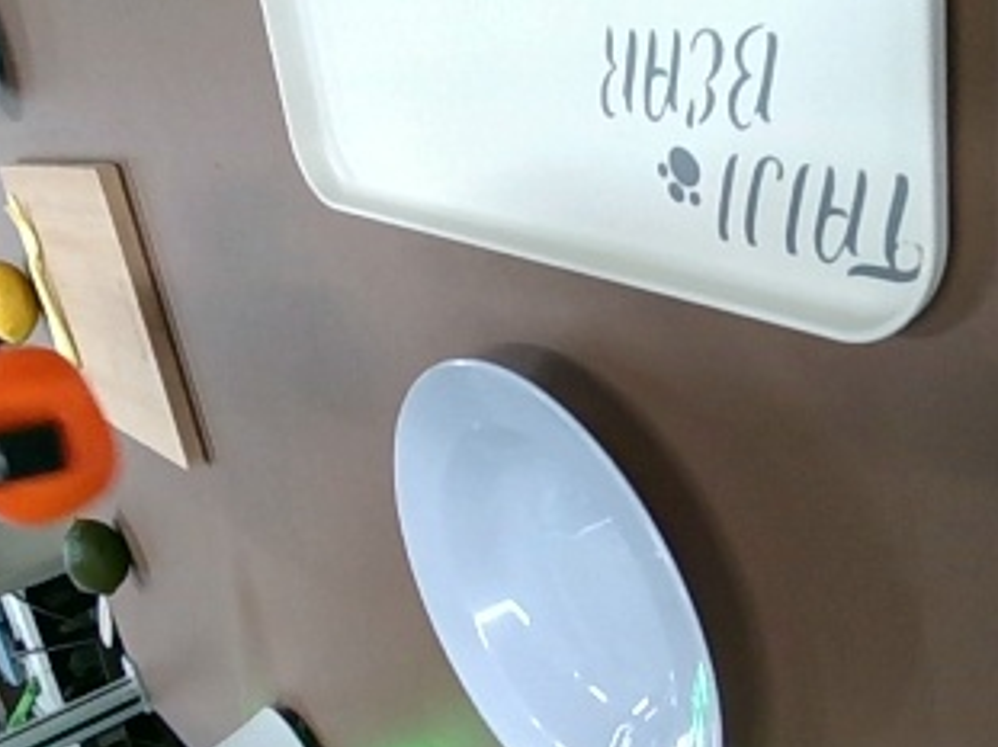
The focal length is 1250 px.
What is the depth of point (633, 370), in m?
0.47
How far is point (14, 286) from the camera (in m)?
1.22
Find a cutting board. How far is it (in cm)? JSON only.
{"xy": [81, 213], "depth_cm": 96.4}
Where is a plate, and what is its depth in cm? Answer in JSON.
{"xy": [553, 585], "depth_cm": 56.0}
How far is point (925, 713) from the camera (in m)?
0.40
